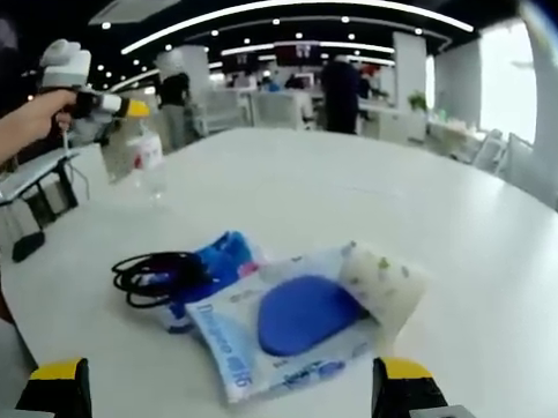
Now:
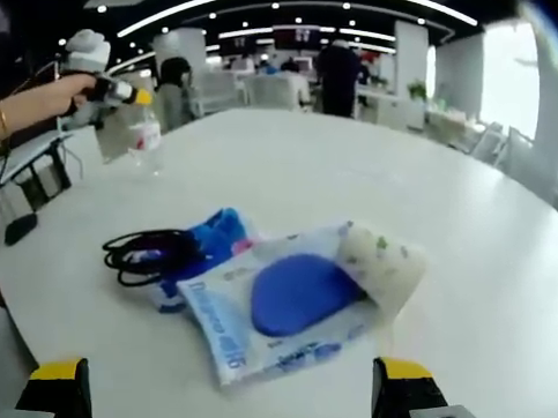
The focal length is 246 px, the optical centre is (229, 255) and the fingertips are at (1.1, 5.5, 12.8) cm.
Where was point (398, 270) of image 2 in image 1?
[398, 290]
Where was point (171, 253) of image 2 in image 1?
[179, 276]
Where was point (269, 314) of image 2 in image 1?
[275, 335]
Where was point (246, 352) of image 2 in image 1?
[252, 372]
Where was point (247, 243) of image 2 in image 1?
[253, 265]
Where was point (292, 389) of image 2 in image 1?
[297, 406]
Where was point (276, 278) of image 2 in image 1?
[282, 300]
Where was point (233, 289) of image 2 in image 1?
[240, 311]
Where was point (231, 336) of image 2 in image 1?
[238, 356]
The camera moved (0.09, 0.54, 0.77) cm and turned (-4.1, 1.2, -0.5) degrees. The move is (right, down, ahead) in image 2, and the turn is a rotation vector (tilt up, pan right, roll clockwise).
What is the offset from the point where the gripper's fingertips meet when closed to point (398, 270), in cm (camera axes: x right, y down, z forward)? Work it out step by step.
Same point in image 1: (398, 290)
Lens distortion: too large to triangulate
Depth by eye ~ 15.8 cm
Right of the camera ~ 13.1 cm
Down from the camera ~ 1.1 cm
Offset = (right, down, depth) - fingertips = (13.1, 1.1, 15.8) - (1.1, 5.5, 12.8) = (12.0, -4.4, 3.0) cm
Would the fingertips close on that exact spot? no
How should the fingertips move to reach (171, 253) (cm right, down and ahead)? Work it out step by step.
Same point in image 1: (179, 276)
Lens distortion: small
Without the rotation = (179, 276) rotated by (4.1, -1.2, 0.5) degrees = (174, 258)
Disparity in y = 258 - 253 = 5 px, too small to triangulate
Depth by eye ~ 25.0 cm
Right of the camera = (x - centre x) * depth / focal length = (171 - 229) * 25.0 / 246 = -5.9 cm
Down from the camera = (y - centre y) * depth / focal length = (253 - 255) * 25.0 / 246 = -0.2 cm
Offset = (right, down, depth) - fingertips = (-5.9, -0.2, 25.0) - (1.1, 5.5, 12.8) = (-7.0, -5.7, 12.2) cm
Would the fingertips close on that exact spot? no
